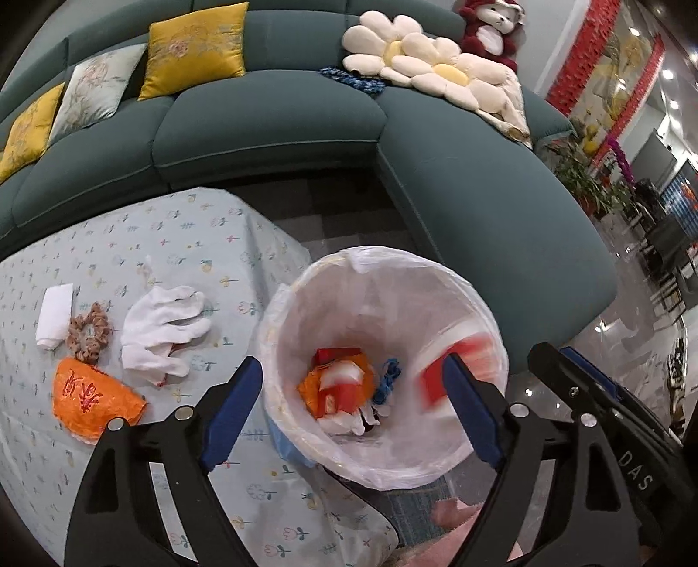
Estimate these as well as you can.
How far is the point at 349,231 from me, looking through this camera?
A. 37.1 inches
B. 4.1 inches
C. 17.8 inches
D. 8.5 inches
A
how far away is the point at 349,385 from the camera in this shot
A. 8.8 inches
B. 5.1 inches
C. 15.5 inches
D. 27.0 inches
C
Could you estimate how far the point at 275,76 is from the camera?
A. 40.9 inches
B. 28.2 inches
B
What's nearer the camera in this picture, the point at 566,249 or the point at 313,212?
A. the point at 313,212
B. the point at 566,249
B
